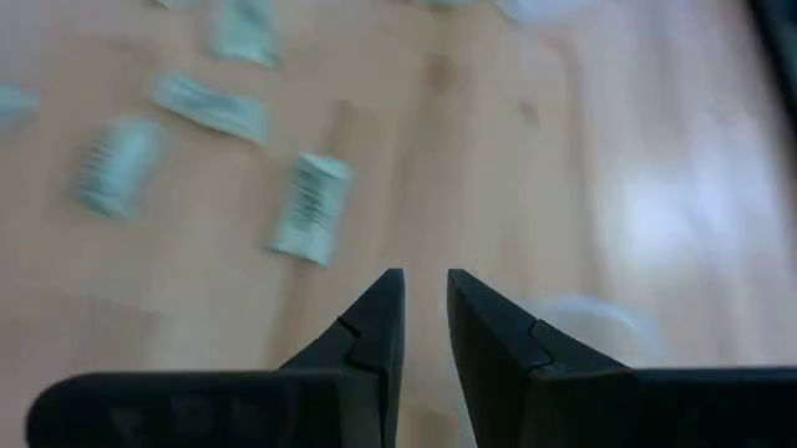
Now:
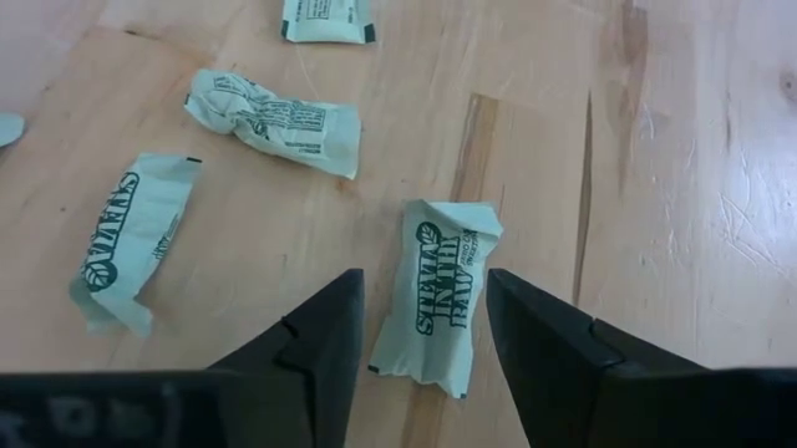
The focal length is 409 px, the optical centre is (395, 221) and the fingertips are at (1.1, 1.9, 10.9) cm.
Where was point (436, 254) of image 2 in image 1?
[308, 186]
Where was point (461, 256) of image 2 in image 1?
[320, 187]
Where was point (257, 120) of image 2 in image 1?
[199, 105]
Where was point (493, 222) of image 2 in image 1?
[343, 172]
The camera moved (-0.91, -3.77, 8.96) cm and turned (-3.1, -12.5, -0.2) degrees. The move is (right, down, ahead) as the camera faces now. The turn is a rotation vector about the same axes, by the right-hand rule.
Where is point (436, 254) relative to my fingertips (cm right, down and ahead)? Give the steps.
Same point in image 1: (308, 186)
Lens distortion: small
Corrected for the turn = (308, 186) rotated by (3.1, 12.5, 0.2) degrees = (398, 164)
Parallax in y = 164 - 254 = -90 px
Pixels from centre = 164 - 221 = -57 px
Depth = (focal length * move down - pixels from centre * move ahead) / parallax = (409 * (-3.77) - (-57) * 8.96) / (-90) = (-1541.93 - (-510.72)) / (-90) = -1031.21 / (-90) = 11.5 cm
Right of the camera = (x - centre x) * depth / focal length = (436 - 395) * 11.5 / 409 = 1.2 cm
Down from the camera = (y - centre y) * depth / focal length = (254 - 221) * 11.5 / 409 = 0.9 cm
From the fingertips = (right, down, depth) - fingertips = (1.2, 0.9, 11.5) - (1.1, 1.9, 10.9) = (0.1, -1.0, 0.6) cm
Is that point where the fingertips would close? maybe
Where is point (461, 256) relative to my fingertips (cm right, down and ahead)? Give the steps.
Same point in image 1: (320, 187)
Lens distortion: small
Corrected for the turn = (320, 187) rotated by (3.1, 12.5, 0.2) degrees = (410, 165)
Parallax in y = 165 - 256 = -91 px
Pixels from centre = 165 - 221 = -56 px
Depth = (focal length * move down - pixels from centre * move ahead) / parallax = (409 * (-3.77) - (-56) * 8.96) / (-91) = (-1541.93 - (-501.76)) / (-91) = -1040.17 / (-91) = 11.4 cm
Right of the camera = (x - centre x) * depth / focal length = (461 - 395) * 11.4 / 409 = 1.8 cm
Down from the camera = (y - centre y) * depth / focal length = (256 - 221) * 11.4 / 409 = 1.0 cm
From the fingertips = (right, down, depth) - fingertips = (1.8, 1.0, 11.4) - (1.1, 1.9, 10.9) = (0.7, -0.9, 0.5) cm
Is that point where the fingertips would close? maybe
